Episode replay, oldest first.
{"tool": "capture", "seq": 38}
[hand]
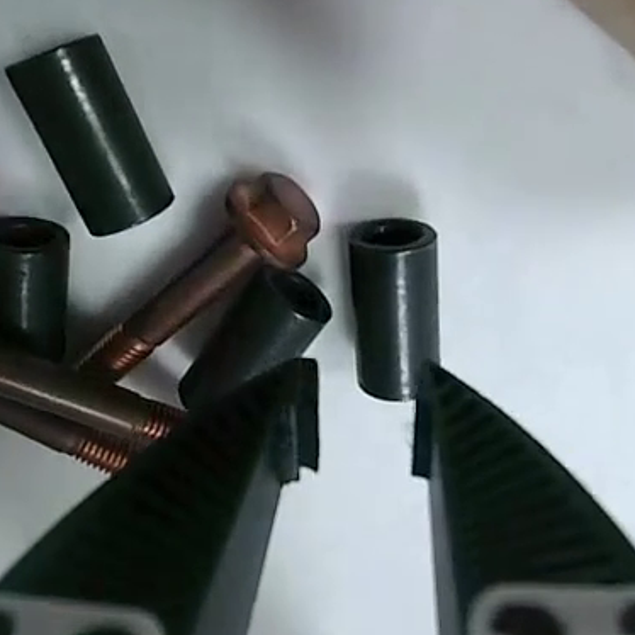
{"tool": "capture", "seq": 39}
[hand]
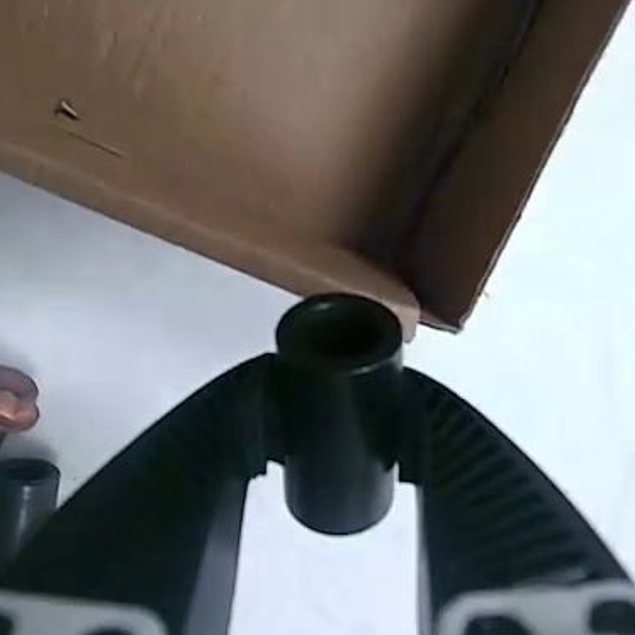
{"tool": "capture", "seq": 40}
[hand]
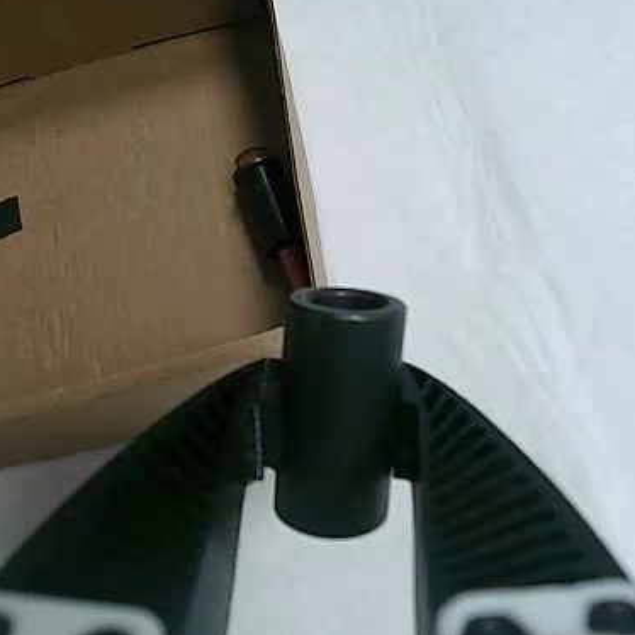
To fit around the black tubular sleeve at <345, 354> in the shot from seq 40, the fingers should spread 19 millimetres.
